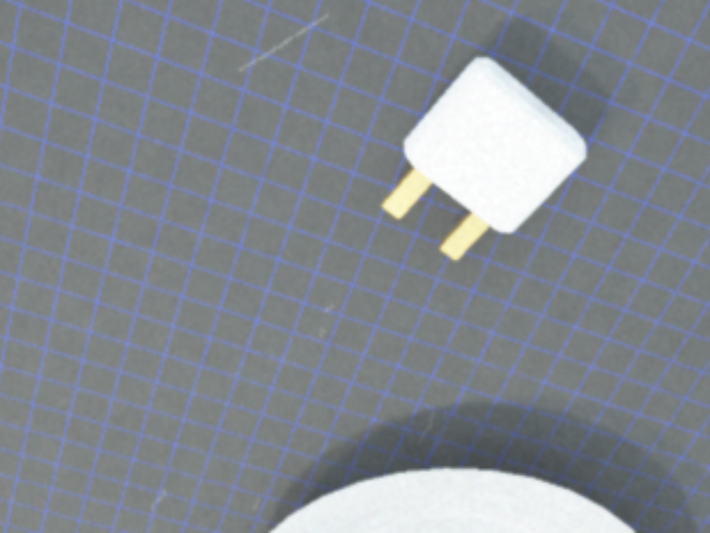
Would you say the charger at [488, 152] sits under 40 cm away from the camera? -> yes
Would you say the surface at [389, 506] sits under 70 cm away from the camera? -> yes
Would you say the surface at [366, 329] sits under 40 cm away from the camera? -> yes
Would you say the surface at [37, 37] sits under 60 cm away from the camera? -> yes
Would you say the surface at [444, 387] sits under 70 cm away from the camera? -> yes
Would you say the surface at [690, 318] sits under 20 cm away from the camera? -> no
